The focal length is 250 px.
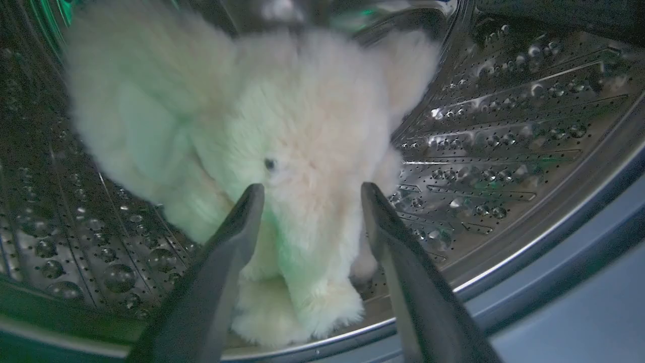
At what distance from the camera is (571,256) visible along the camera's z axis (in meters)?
0.138

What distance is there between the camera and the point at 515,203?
0.173 m

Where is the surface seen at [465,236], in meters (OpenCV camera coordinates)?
(0.112, 0.036, 0.188)

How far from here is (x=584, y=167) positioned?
0.457 ft

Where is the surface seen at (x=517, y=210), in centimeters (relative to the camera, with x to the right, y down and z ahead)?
(13.9, 1.5, 17.0)

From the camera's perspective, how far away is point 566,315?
0.134 meters

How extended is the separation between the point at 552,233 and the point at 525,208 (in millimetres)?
23

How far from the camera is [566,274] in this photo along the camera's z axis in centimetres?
13.9

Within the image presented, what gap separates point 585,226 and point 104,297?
29.5 cm

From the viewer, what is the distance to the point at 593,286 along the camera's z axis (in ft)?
0.423

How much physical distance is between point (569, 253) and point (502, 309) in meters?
0.051

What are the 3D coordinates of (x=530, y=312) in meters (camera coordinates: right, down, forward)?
(0.128, 0.075, 0.144)

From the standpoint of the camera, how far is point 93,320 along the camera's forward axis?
131 millimetres

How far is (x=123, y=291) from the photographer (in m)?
0.162

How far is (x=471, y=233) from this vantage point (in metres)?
0.186

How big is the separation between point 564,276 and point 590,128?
0.090 m
